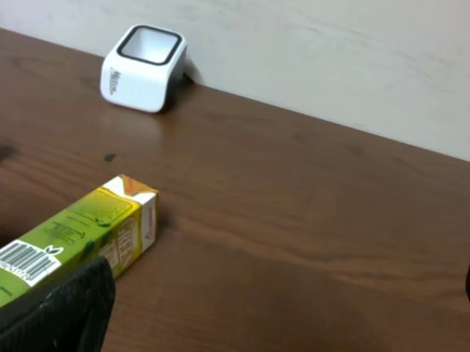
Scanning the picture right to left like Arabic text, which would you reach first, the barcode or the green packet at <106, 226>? The green packet.
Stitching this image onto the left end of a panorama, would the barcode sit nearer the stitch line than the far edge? No.
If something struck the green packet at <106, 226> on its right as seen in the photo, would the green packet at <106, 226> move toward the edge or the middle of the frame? The edge.
